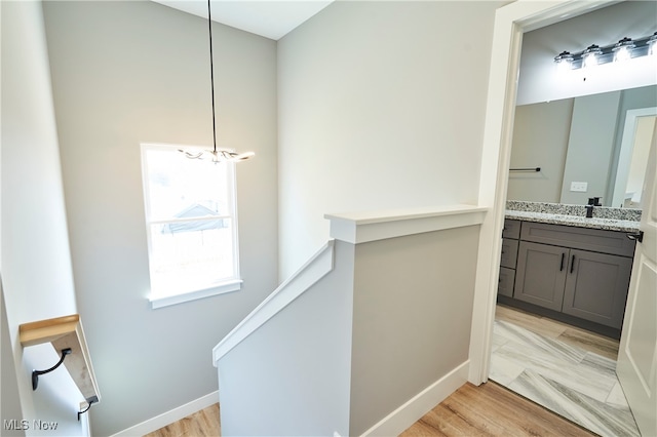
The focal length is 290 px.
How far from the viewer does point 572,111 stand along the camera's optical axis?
263cm

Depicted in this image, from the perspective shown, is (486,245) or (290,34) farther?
(290,34)

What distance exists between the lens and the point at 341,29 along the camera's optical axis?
2.33m

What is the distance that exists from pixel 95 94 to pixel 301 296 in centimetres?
245

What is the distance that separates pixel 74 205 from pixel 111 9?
62.6 inches

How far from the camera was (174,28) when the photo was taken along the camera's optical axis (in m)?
2.60

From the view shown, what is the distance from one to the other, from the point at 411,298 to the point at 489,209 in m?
0.67

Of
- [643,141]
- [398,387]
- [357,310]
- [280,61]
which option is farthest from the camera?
[280,61]

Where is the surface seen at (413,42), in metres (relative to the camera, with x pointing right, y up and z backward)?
(0.54, 1.11, -1.85)

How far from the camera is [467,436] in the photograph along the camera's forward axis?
4.49 feet

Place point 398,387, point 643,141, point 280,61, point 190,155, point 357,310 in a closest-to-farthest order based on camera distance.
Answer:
point 357,310 < point 398,387 < point 190,155 < point 643,141 < point 280,61

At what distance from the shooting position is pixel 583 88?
2.53 m

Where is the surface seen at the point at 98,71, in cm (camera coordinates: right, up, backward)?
(-184, 118, -235)

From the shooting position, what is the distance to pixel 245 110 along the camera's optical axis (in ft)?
10.0

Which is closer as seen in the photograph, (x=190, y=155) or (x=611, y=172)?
(x=190, y=155)

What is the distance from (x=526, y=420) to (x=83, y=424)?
2536 millimetres

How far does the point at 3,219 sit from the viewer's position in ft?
2.65

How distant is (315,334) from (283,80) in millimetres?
2727

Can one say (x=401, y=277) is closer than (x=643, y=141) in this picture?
Yes

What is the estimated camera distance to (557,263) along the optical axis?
255 centimetres

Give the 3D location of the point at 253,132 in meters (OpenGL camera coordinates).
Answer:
(-0.81, 0.92, -3.13)

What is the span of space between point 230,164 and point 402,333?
8.17 ft

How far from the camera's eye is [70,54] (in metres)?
2.23
